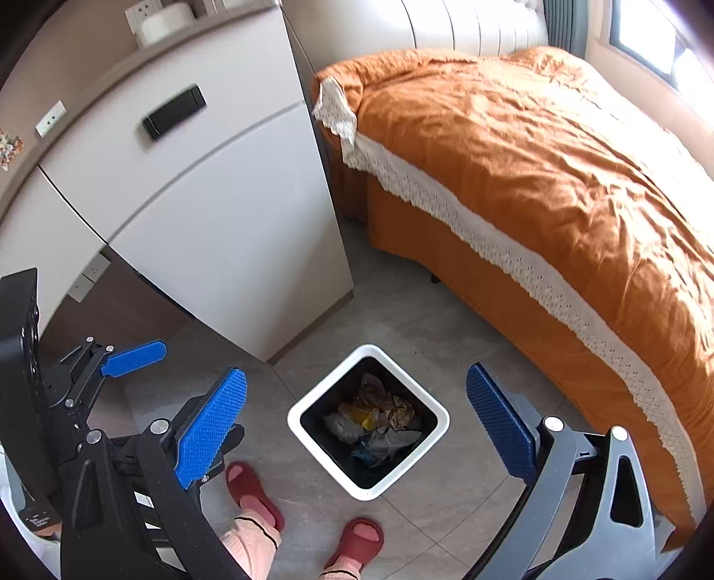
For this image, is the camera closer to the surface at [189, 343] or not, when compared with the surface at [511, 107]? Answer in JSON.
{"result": false}
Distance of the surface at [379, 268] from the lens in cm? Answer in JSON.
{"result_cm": 88.6}
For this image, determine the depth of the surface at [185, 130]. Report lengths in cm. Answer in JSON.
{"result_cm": 22.7}
